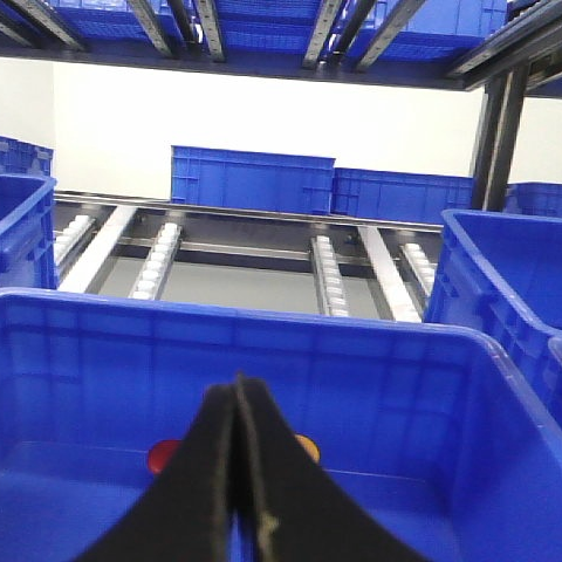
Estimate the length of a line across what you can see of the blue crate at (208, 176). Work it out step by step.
Physical size ≈ 42.9 cm
Edges: (172, 174), (332, 187)
Size in the image = √((332 − 172)² + (187 − 174)²) = 161 px
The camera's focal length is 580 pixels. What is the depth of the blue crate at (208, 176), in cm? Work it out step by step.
Depth = focal length × physical size ÷ size in the image = 580 × 42.9 ÷ 161 = 154.5 cm
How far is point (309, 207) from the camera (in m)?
1.55
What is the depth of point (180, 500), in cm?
7.4
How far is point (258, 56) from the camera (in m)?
2.07
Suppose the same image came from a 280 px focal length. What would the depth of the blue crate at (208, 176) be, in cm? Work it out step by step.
Depth = focal length × physical size ÷ size in the image = 280 × 42.9 ÷ 161 = 74.6 cm
